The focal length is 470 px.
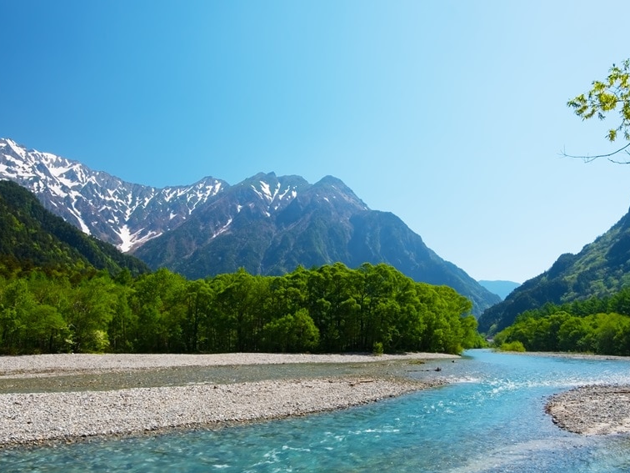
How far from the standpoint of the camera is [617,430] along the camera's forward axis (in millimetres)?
21067

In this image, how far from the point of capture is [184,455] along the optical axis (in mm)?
16740

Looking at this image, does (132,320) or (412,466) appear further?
(132,320)

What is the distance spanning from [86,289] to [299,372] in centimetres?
4531

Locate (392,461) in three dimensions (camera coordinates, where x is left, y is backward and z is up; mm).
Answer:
(-2790, -16301, -8099)

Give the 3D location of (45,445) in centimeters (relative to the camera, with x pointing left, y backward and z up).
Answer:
(1048, -1766, -813)

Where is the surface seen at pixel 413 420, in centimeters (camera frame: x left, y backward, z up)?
(-513, -2374, -962)

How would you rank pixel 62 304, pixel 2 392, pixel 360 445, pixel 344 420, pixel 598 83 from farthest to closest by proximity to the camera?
pixel 62 304 > pixel 2 392 > pixel 344 420 > pixel 360 445 > pixel 598 83

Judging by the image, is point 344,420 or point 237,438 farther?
point 344,420

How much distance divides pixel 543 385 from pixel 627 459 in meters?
26.3

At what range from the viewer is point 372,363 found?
209 feet

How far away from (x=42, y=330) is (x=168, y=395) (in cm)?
4649

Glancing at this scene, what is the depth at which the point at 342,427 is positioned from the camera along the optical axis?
71.6 feet

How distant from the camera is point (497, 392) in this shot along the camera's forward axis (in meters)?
35.1

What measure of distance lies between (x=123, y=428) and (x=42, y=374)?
29.2 meters

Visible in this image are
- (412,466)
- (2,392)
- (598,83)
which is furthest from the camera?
(2,392)

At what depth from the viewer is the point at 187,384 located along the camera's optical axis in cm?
3653

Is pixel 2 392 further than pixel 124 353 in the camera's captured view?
No

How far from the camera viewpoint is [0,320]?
213ft

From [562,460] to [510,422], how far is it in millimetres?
7403

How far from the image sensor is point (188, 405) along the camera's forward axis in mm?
25871

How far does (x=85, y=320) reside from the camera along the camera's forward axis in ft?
234

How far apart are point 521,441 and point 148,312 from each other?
70.0 metres
